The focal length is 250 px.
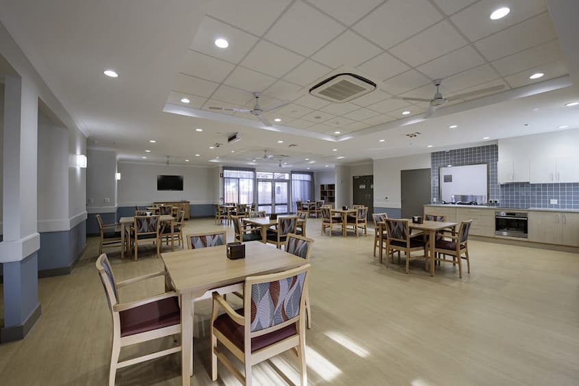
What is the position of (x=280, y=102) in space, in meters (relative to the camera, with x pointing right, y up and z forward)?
(-0.14, 1.47, 4.06)

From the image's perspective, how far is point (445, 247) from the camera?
4156mm

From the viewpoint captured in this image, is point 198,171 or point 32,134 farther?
point 198,171

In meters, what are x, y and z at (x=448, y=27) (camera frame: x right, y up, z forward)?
(1.49, 1.55, 2.34)

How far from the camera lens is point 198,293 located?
1.69 metres

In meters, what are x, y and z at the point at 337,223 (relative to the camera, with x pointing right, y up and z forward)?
(1.48, -0.95, 7.75)

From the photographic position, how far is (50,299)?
10.3 ft

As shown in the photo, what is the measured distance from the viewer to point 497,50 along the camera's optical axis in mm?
2721

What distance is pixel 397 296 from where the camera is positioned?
3246mm

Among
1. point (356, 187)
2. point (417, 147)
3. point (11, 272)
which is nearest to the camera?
point (11, 272)

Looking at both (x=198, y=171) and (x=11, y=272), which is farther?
(x=198, y=171)

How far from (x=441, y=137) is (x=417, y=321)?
17.2 feet

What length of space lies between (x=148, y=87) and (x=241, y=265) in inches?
108

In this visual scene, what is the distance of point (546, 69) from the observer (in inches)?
122

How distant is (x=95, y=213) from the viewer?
7293 millimetres

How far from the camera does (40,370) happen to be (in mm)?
1912

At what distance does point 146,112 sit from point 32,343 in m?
3.41

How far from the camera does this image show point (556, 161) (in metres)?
5.72

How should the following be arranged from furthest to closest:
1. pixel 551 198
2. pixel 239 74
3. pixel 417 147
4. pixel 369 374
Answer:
pixel 417 147 > pixel 551 198 > pixel 239 74 > pixel 369 374

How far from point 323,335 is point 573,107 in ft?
17.8

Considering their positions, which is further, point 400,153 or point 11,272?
point 400,153

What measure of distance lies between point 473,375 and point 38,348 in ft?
11.7

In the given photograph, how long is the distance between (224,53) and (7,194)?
8.16ft
